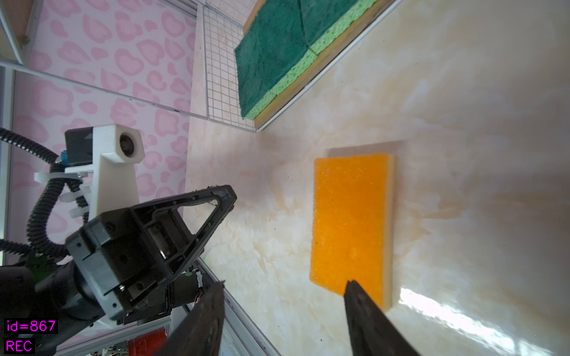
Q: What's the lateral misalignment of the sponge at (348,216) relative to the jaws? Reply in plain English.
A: It comes to 59mm to the right.
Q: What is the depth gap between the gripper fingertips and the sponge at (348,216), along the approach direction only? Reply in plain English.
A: I'd say 80mm.
